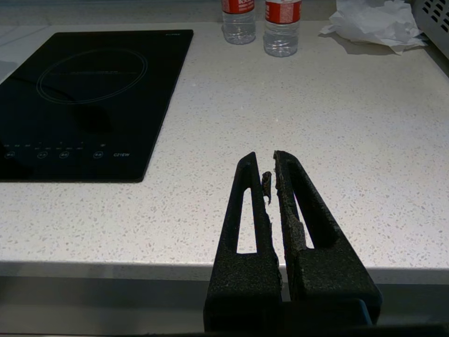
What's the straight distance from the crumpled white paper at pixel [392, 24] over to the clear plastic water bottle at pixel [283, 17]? Around 0.207 metres
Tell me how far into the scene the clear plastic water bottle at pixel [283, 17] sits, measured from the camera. Around 0.508 metres
